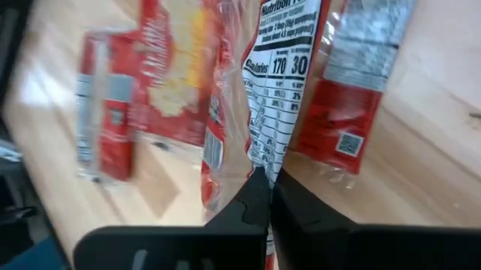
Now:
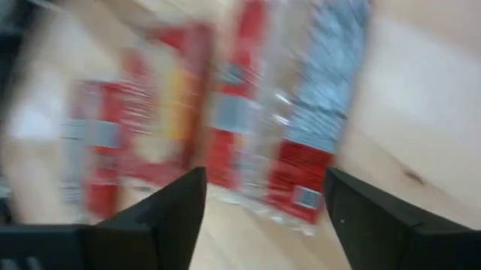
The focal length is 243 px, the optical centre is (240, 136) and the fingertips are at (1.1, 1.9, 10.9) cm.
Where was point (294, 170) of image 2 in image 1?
[336, 114]
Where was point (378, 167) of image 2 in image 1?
[438, 106]
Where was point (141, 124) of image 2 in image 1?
[157, 75]
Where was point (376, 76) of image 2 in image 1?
out of view
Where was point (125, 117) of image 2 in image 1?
[138, 68]
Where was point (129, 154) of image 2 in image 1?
[143, 108]
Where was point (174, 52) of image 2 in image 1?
out of view
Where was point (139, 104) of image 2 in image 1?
[155, 53]
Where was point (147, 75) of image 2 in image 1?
[165, 20]
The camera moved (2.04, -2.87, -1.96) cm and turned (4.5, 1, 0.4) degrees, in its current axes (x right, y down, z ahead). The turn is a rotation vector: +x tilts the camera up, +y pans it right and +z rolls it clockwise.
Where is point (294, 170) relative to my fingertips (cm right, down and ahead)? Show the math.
Match in image 1: (336, 114)
Lens distortion: small
Without the rotation = (336, 114) rotated by (-4.5, -1, -0.4) degrees = (331, 133)
Parallax in x = 331 − 294 = 37 px
Pixels from centre = 331 − 240 = 91 px
Depth = (focal length × move right − pixels from centre × move ahead) ÷ parallax = (243 × 2.04 − 91 × (-1.96)) ÷ 37 = (495.72 − (-178.36)) ÷ 37 = 674.08 ÷ 37 = 18.2 cm
Right of the camera = (x − centre x) × depth ÷ focal length = (294 − 240) × 18.2 ÷ 243 = 4.0 cm
Down from the camera = (y − centre y) × depth ÷ focal length = (170 − 136) × 18.2 ÷ 243 = 2.5 cm
Offset = (right, down, depth) − fingertips = (4.0, 2.5, 18.2) − (1.1, 1.9, 10.9) = (2.9, 0.6, 7.3) cm
Would closing now pinch that exact spot? no
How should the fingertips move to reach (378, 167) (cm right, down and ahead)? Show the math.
Match in image 1: (438, 106)
Lens distortion: small
Without the rotation = (438, 106) rotated by (-4.5, -1, -0.4) degrees = (430, 124)
Parallax in x = 430 − 378 = 52 px
Pixels from centre = 430 − 240 = 190 px
Depth = (focal length × move right − pixels from centre × move ahead) ÷ parallax = (243 × 2.04 − 190 × (-1.96)) ÷ 52 = (495.72 − (-372.4)) ÷ 52 = 868.12 ÷ 52 = 16.7 cm
Right of the camera = (x − centre x) × depth ÷ focal length = (378 − 240) × 16.7 ÷ 243 = 9.5 cm
Down from the camera = (y − centre y) × depth ÷ focal length = (167 − 136) × 16.7 ÷ 243 = 2.1 cm
Offset = (right, down, depth) − fingertips = (9.5, 2.1, 16.7) − (1.1, 1.9, 10.9) = (8.4, 0.2, 5.8) cm
Would closing now pinch that exact spot? no
